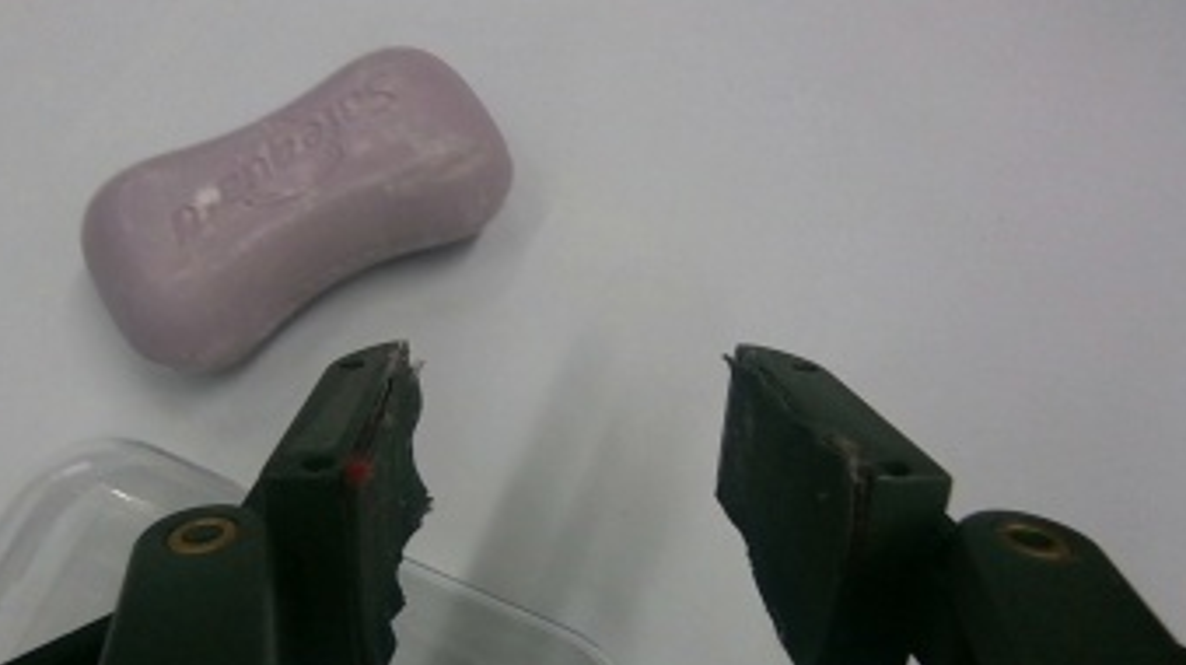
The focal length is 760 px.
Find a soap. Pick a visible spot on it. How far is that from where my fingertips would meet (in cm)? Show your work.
Where the fingertips would meet: at (565, 432), depth ≈ 11.4 cm
Soap: at (292, 208), depth ≈ 15.6 cm
Forward = object depth - fingertip depth = 15.6 - 11.4 = 4.2 cm
Right of the fingertips ≈ -5.2 cm
Down from the fingertips ≈ -4.3 cm
Distance = √(forward² + right² + down²) = √(4.2² + (-5.2)² + (-4.3)²) = 7.9 cm
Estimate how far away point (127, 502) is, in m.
0.165
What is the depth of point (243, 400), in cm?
17.3
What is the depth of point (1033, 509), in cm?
16.5
